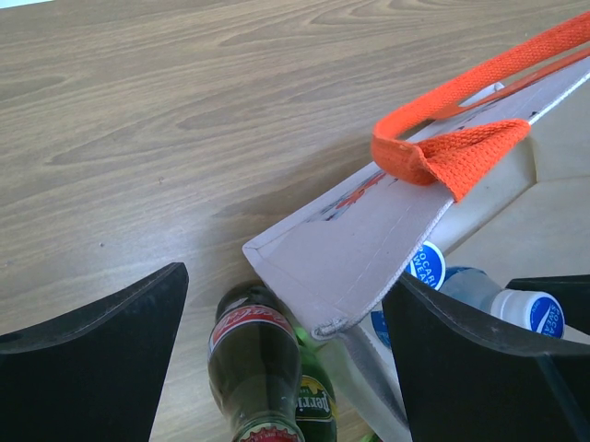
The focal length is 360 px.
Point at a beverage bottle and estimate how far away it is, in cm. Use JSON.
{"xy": [254, 361], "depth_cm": 18.3}
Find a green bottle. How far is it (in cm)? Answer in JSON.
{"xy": [316, 413], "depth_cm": 23.4}
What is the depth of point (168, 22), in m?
0.349
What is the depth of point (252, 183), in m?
0.361
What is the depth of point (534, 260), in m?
0.329
